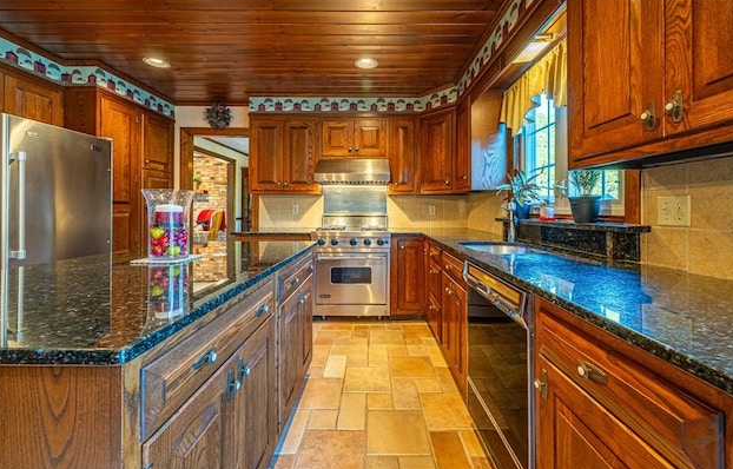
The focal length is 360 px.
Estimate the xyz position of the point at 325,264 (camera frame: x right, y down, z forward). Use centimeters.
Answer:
(-43, 32, 375)

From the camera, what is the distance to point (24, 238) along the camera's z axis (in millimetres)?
2401

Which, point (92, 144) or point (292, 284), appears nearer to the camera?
point (292, 284)

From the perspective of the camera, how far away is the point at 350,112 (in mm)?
4098

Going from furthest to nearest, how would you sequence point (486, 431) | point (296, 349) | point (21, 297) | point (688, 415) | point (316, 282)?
1. point (316, 282)
2. point (296, 349)
3. point (486, 431)
4. point (21, 297)
5. point (688, 415)

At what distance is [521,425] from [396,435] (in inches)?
31.8

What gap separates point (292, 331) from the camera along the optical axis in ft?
6.30

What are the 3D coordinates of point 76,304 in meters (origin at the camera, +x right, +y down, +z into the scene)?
(-0.65, 0.16, 0.81)

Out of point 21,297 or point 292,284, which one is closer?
point 21,297

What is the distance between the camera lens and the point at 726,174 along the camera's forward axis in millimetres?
1107

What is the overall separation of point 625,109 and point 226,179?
8089 millimetres

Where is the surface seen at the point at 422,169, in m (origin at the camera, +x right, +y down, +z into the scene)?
(0.64, -0.75, 4.05)

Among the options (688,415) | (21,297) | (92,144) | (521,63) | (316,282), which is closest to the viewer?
(688,415)

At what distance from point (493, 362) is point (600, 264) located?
1.99 ft

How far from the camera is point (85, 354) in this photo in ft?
1.79

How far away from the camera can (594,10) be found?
4.01 feet

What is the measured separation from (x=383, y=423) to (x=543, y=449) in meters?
1.05

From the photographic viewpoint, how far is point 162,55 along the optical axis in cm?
314

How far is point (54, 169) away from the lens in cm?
261

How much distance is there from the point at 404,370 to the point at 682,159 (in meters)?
2.05

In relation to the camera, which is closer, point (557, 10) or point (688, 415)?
point (688, 415)

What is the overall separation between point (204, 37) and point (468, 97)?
7.48 feet

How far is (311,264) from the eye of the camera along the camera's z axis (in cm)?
247
